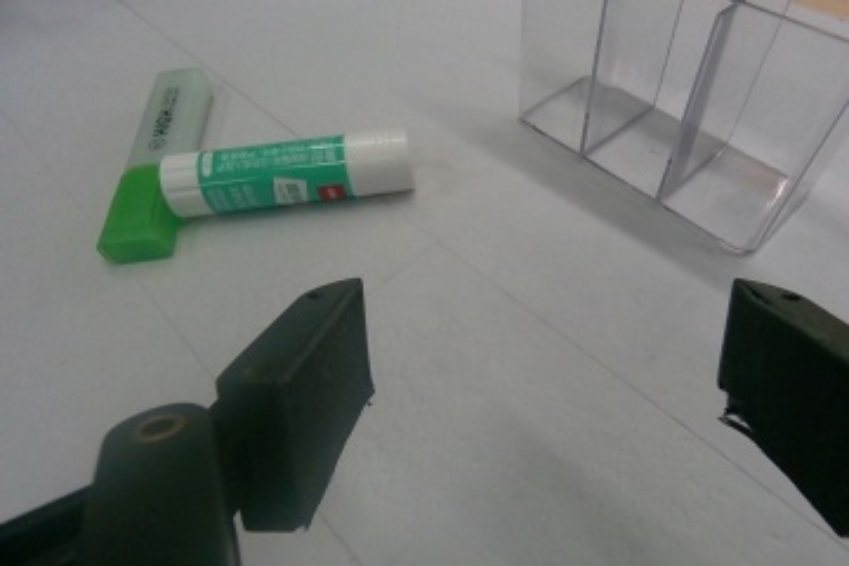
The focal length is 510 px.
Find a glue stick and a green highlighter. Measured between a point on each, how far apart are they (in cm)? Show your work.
Glue stick: pixel (347, 166), depth ≈ 20.2 cm
Green highlighter: pixel (140, 222), depth ≈ 19.3 cm
Difference across the image ≈ 8.0 cm
Depth difference = 20.2 - 19.3 = 0.9 cm
Distance = √(difference across the image² + depth difference²) = √(8.0² + 0.9²) = 8.1 cm
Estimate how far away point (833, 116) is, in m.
0.15
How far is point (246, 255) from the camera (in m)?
0.20
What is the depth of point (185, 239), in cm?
20.7
